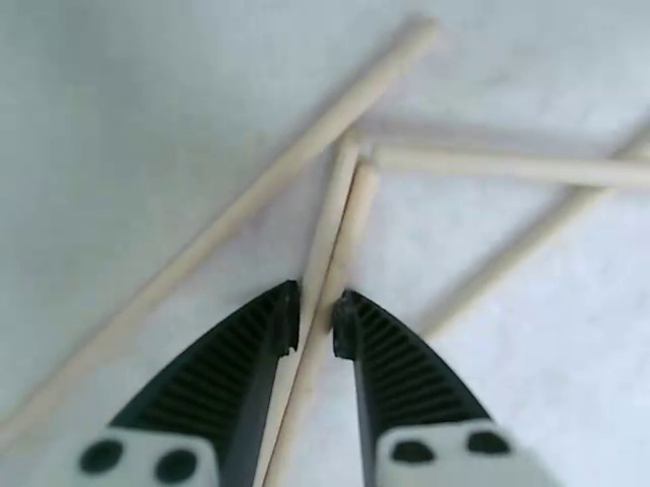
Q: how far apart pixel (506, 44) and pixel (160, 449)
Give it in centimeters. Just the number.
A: 10.0
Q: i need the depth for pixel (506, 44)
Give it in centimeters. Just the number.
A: 9.6
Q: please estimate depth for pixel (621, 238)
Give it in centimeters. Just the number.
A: 11.2
